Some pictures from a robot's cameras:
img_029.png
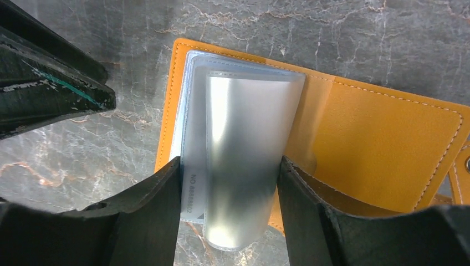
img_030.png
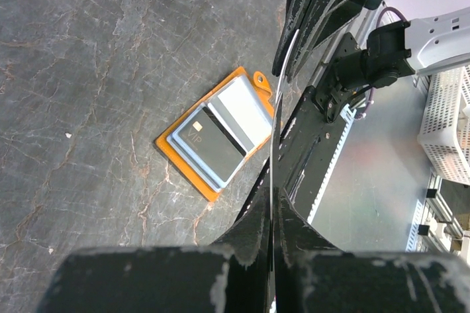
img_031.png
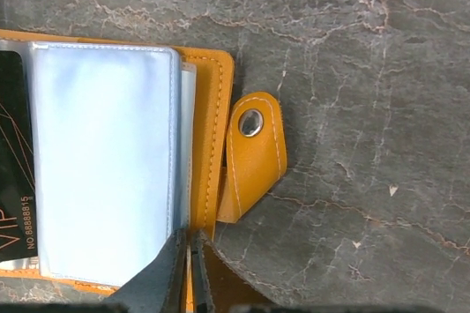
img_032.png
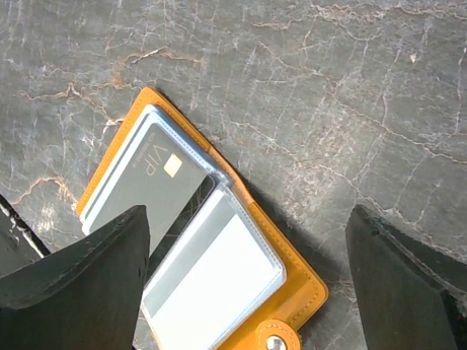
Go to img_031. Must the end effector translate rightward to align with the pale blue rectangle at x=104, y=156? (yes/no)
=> No.
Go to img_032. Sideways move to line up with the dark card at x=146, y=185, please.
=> Left 5.8 cm.
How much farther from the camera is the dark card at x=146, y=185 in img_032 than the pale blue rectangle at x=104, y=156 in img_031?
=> 10.7 cm.
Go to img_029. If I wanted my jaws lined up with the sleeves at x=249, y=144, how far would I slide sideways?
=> Right 0.9 cm.
